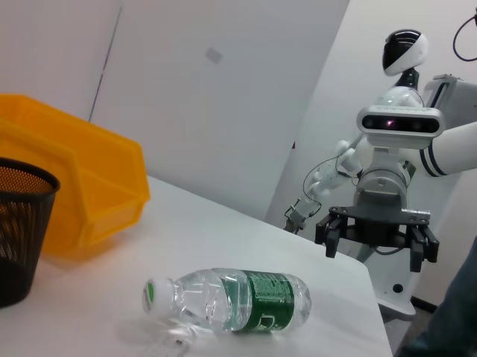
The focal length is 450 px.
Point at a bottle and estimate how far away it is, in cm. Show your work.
Position in the image: (220, 299)
Endpoints: (226, 330), (227, 269)
Apparent span = √((227 - 226)² + (330 - 269)²) = 61 px
Actual span ≈ 5.9 cm
Depth = focal length × actual span / apparent span = 450 × 5.9 / 61 = 43.5 cm
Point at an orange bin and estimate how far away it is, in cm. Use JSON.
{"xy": [97, 163], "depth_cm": 59.1}
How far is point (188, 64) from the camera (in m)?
0.886
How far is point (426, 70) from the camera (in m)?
2.539
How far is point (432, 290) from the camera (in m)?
2.958
